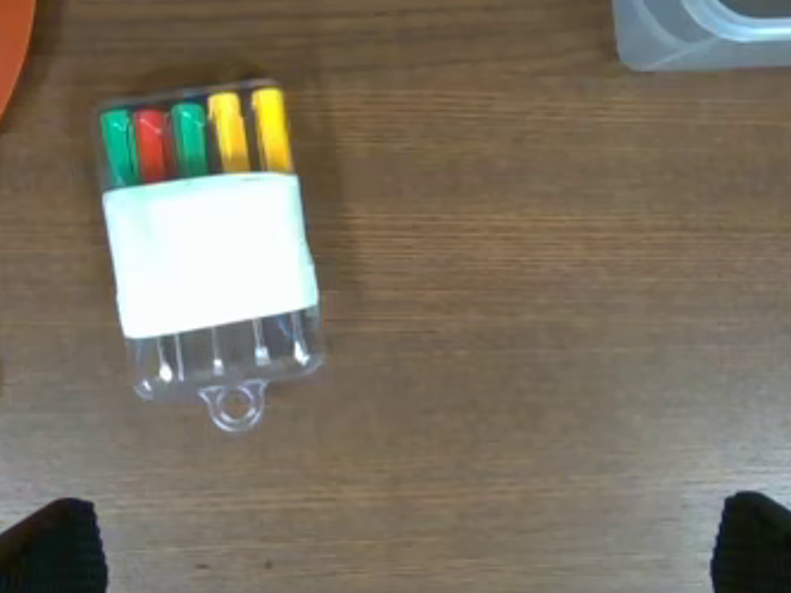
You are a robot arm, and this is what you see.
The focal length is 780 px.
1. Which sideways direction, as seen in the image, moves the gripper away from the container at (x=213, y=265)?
right
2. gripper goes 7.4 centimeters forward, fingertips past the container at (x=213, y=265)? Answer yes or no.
no
